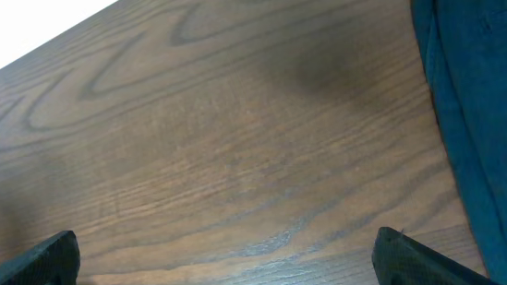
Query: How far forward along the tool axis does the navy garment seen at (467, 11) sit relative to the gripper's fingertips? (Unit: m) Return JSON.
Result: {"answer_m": 0.185}
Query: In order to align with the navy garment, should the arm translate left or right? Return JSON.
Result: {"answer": "right"}
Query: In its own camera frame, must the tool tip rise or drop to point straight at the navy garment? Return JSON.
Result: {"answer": "up"}
